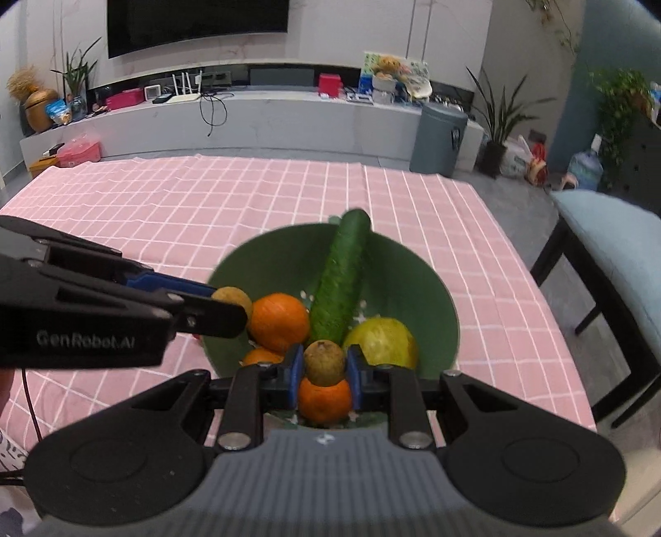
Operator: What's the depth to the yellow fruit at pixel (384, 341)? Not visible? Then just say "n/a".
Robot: ~22.7 cm
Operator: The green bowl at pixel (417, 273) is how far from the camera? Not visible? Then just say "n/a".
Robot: ~27.1 cm
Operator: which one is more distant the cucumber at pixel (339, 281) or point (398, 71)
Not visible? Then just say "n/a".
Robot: point (398, 71)
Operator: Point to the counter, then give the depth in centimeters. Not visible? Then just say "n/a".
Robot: (124, 198), 46.5 cm
